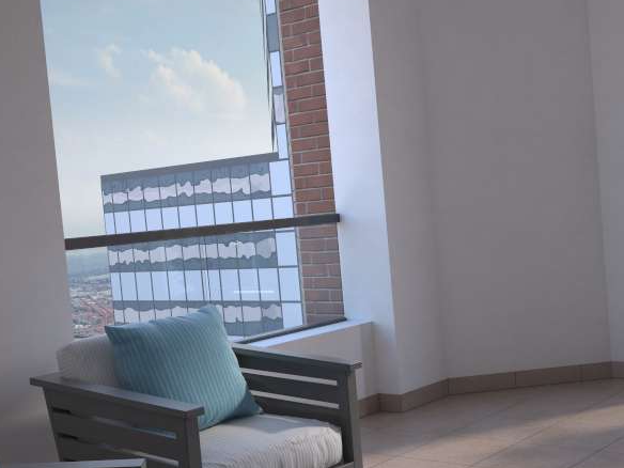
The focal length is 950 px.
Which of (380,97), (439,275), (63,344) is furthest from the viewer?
(439,275)

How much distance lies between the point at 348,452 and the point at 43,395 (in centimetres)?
114

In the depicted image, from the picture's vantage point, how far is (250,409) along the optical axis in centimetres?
343

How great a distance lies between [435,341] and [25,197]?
263 centimetres

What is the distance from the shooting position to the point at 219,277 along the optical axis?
4.64m

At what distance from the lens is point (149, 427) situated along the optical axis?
3.18 metres

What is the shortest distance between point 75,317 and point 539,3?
3.13 meters

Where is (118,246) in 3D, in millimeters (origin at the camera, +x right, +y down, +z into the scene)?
(-843, 55, 4221)

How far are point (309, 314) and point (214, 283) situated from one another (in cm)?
69

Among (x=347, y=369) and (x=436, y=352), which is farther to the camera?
(x=436, y=352)

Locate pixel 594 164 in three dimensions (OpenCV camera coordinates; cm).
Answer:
(165, -41, 542)

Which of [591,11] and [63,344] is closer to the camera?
[63,344]

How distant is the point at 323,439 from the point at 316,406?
244 millimetres

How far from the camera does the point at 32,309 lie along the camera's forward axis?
3.51 meters

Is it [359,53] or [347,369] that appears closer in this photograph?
[347,369]

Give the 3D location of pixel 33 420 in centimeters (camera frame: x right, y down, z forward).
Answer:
(-100, 67, 349)

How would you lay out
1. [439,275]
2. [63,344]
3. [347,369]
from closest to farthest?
[347,369] → [63,344] → [439,275]

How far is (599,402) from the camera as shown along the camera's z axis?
488 cm

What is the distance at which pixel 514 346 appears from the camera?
5.43m

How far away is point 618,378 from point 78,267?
3162 mm

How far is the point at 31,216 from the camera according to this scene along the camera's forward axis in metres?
3.53

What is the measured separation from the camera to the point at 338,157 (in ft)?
17.2

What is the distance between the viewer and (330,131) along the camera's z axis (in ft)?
17.3
